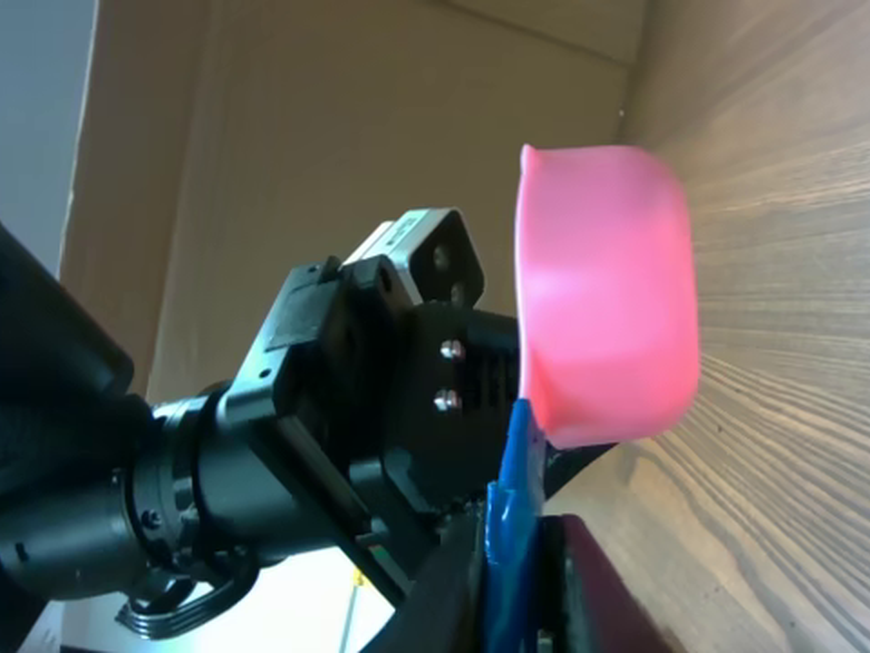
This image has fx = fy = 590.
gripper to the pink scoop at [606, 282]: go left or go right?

right

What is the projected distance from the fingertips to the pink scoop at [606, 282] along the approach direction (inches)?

1.3

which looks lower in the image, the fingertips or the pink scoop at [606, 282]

the fingertips

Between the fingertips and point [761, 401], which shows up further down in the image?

the fingertips

